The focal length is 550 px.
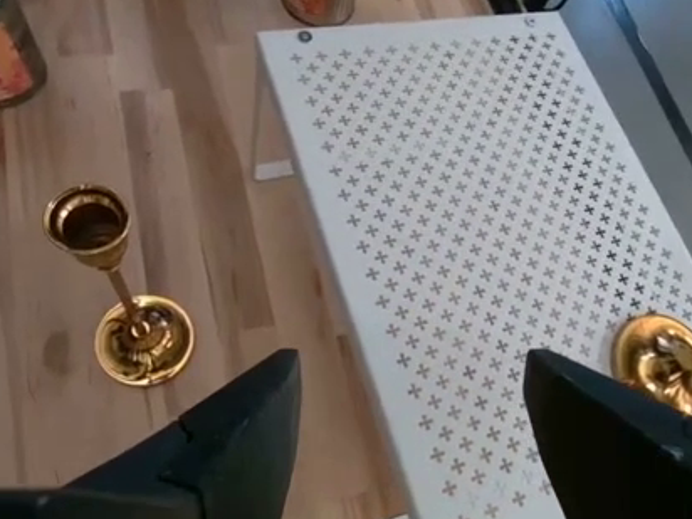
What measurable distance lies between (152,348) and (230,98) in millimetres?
239

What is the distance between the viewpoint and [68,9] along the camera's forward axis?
50.3 cm

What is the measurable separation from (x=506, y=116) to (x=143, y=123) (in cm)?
30.3

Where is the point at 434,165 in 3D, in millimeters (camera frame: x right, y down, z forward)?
(53, -56, 324)

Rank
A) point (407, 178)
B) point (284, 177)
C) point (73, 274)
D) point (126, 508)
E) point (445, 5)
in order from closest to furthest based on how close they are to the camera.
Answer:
point (126, 508)
point (407, 178)
point (73, 274)
point (284, 177)
point (445, 5)

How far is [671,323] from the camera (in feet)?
1.003

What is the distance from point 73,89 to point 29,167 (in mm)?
81

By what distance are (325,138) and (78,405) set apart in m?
0.249

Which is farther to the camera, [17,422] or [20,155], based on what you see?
[20,155]

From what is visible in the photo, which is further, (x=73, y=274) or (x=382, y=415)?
(x=73, y=274)

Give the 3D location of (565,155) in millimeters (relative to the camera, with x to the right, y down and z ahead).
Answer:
(143, -68, 349)

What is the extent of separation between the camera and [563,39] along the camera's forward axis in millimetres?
390

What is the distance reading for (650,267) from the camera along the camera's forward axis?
12.87 inches

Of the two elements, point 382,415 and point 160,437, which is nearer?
point 160,437

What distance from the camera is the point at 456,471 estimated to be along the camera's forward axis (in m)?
0.255

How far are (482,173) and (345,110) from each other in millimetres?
92

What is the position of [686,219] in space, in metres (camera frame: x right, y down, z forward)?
(1.115, -0.132, 1.722)

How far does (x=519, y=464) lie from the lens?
262 mm

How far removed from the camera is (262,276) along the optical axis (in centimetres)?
44.0

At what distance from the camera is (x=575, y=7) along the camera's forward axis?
2032 millimetres

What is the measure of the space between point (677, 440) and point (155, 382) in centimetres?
37.4

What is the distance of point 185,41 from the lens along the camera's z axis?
51.5 cm

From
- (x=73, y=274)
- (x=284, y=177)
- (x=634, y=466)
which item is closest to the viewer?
(x=634, y=466)
